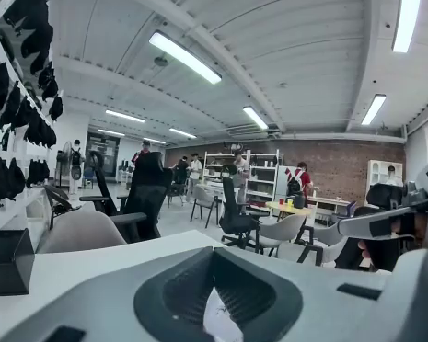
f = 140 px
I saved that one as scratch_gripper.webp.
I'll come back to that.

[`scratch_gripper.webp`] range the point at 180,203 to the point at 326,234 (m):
3.61
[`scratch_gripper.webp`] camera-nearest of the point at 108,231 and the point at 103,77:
point at 108,231
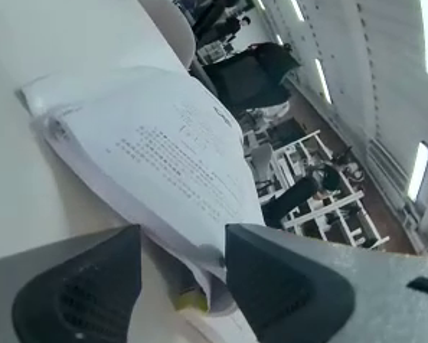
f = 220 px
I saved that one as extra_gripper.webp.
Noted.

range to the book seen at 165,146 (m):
0.14
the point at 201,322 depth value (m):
0.14
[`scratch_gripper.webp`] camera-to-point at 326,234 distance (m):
0.94
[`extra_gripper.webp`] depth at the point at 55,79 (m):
0.10
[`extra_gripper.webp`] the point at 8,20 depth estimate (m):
0.07
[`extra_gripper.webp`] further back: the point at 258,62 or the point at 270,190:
point at 270,190
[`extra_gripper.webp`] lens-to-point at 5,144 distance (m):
0.07
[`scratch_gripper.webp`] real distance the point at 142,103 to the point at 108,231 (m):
3.90
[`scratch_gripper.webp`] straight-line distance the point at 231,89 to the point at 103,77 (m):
2.58
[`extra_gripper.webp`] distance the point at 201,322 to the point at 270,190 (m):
2.48
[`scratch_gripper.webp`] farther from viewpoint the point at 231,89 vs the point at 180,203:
point at 180,203
